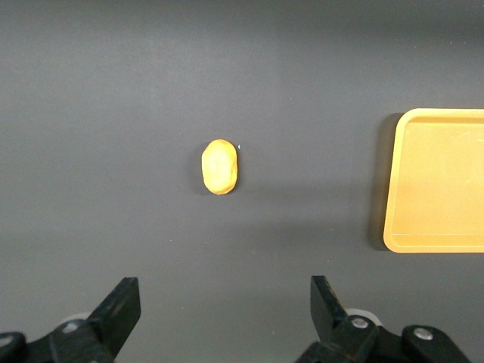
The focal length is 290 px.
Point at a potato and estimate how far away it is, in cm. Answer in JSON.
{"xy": [220, 166], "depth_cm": 47.9}
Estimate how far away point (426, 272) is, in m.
0.59
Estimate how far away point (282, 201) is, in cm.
55.2
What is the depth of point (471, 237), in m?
0.57
